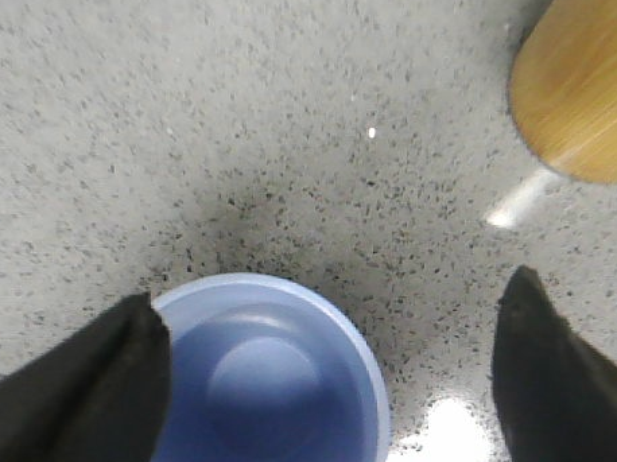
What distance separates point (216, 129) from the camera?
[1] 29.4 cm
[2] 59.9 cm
[1] 29.4 cm
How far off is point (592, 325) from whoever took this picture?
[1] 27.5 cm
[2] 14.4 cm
[1] 27.5 cm
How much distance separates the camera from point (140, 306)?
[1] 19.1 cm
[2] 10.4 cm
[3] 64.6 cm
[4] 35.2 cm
[2] 10.4 cm
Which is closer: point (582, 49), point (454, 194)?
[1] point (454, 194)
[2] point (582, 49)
[2] point (582, 49)
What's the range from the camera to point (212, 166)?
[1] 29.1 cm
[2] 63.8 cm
[1] 29.1 cm
